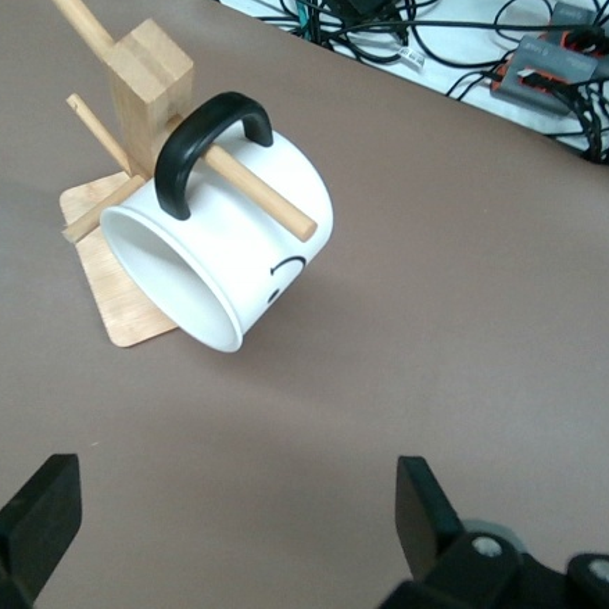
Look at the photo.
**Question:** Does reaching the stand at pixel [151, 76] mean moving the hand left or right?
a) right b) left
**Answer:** b

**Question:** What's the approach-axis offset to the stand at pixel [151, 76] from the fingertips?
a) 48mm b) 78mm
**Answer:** a

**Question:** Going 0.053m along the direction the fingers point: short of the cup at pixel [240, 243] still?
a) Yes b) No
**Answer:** a

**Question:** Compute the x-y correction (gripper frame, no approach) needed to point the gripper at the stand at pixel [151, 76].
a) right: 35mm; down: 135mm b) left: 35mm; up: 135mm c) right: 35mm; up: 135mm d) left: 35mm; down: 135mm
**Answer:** b

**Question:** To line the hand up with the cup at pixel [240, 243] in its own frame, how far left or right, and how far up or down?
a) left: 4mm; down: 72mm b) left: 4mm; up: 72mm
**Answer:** b

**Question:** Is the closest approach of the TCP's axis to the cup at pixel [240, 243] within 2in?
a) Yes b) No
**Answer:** b

